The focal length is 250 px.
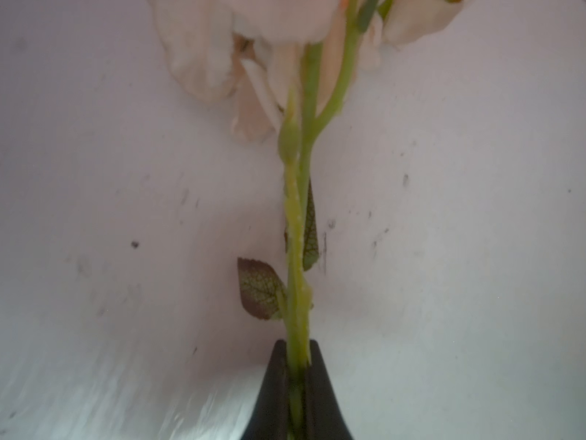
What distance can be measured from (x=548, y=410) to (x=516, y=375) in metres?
0.036

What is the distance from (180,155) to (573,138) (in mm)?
227

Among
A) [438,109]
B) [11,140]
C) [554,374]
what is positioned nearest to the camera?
[11,140]

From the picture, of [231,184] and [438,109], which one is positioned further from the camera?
[438,109]

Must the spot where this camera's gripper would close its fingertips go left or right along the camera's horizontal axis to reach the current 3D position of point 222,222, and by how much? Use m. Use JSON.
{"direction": "left", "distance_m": 0.026}

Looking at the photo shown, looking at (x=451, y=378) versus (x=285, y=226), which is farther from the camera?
(x=451, y=378)

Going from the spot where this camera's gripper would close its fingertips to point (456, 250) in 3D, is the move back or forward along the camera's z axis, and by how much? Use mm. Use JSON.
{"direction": "forward", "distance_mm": 30}

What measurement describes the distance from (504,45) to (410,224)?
0.370 ft

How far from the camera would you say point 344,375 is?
108 millimetres

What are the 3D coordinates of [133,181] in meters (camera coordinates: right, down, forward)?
(-0.055, -0.013, 0.085)

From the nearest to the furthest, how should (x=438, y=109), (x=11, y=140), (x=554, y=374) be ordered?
(x=11, y=140) → (x=438, y=109) → (x=554, y=374)

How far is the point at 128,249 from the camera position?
3.33 inches

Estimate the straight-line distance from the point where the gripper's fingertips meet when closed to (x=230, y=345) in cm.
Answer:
2.4

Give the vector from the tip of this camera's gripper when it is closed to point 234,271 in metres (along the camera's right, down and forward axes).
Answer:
(-0.022, -0.031, 0.000)

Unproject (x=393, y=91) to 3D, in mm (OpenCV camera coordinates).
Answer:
(47, -56, 114)

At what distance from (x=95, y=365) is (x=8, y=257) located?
0.041m

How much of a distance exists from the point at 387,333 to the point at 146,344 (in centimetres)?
9.9

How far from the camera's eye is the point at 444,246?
123 millimetres

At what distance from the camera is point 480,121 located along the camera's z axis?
5.11 inches

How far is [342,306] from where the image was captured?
4.26 inches

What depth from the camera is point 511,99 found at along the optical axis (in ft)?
0.448

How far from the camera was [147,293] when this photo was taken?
8.6 centimetres

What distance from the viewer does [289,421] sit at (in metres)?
0.074

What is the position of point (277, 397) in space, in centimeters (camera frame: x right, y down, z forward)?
(-0.4, 4.5, 6.7)

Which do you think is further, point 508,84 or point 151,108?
point 508,84

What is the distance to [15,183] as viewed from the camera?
7.6cm

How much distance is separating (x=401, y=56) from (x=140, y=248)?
13.6 cm
